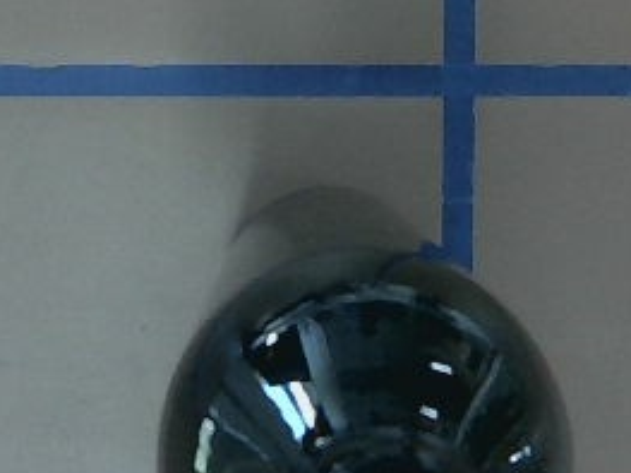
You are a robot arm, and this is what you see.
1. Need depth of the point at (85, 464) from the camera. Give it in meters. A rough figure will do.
Its depth is about 0.35 m.
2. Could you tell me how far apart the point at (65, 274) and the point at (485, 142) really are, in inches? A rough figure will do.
Straight line: 5 in.
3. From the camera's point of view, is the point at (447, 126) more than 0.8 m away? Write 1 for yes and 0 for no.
0
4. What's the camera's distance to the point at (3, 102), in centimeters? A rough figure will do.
33 cm.
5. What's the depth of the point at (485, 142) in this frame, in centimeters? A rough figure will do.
Approximately 34 cm.
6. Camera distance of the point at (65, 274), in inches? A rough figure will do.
Estimated at 13 in.
